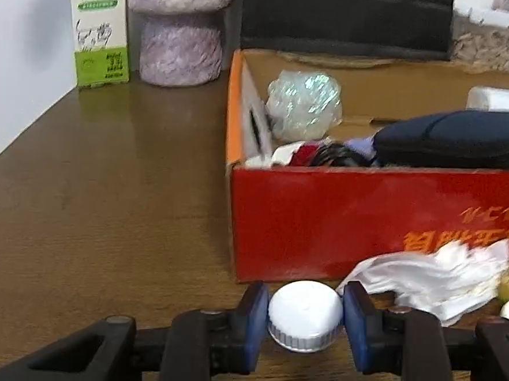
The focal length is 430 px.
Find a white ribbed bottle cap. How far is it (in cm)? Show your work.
Location: (305, 315)
Edge pixels: (305, 280), (305, 353)
Apparent size = 353 - 280 = 73 px
True size ~ 2.4 cm
Distance from the camera = focal length * true size / apparent size = 430 * 2.4 / 73 = 14.1 cm
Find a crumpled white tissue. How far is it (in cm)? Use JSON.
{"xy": [438, 276], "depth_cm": 18.8}
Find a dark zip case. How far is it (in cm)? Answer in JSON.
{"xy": [472, 140], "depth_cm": 22.3}
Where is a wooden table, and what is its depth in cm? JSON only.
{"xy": [80, 204], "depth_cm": 28.2}
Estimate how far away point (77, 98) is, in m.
0.473
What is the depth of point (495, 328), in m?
0.090
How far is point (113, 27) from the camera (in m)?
0.486
